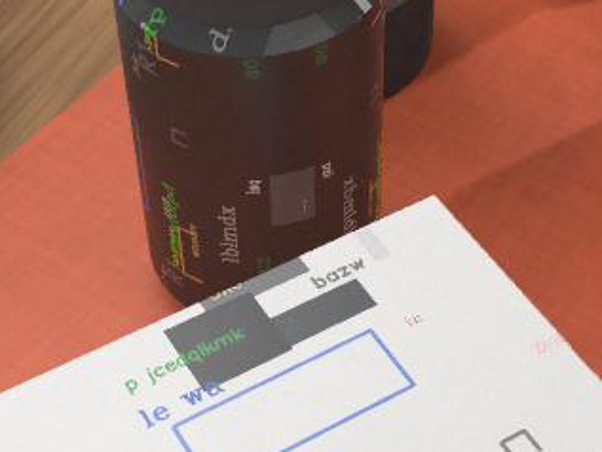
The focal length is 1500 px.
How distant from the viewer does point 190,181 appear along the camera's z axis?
40.8 centimetres

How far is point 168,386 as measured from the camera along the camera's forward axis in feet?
0.80

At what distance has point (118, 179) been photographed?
0.50m

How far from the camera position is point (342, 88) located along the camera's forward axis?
38.9 centimetres

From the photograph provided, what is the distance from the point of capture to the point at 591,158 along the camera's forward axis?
0.50 metres

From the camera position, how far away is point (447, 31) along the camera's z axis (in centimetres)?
54.6

